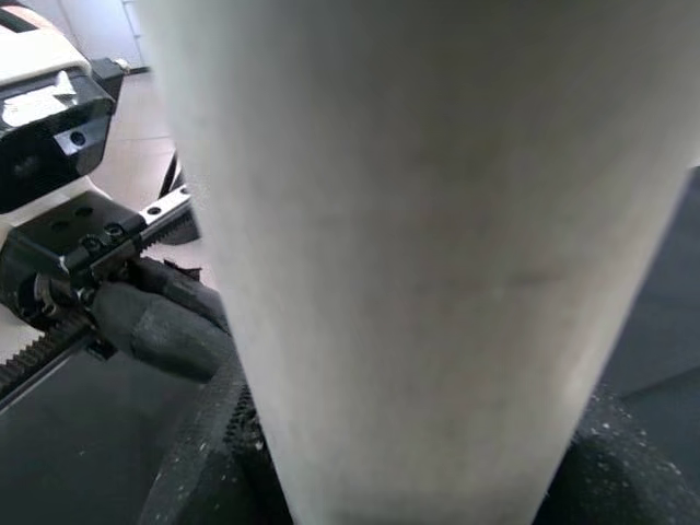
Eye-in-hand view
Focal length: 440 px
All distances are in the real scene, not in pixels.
> Give an estimate of the distance between point (111,408) and point (403,47).
~27.5 cm.
> Give an estimate of the distance between point (147,464) and point (125,492).
~1.5 cm.
> Give an estimate of the distance between point (104,116) and point (528,195).
~15.7 cm.
